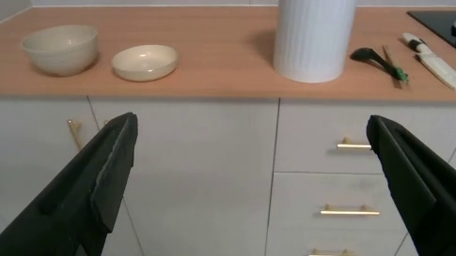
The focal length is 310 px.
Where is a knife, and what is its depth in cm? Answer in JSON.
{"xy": [432, 60], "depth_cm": 58.8}
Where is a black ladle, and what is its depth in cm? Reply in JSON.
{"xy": [367, 54], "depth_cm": 58.9}
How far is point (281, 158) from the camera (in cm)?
62.8
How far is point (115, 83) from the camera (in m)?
0.530
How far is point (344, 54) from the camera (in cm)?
52.8
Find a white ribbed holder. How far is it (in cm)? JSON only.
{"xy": [319, 21], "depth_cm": 47.2}
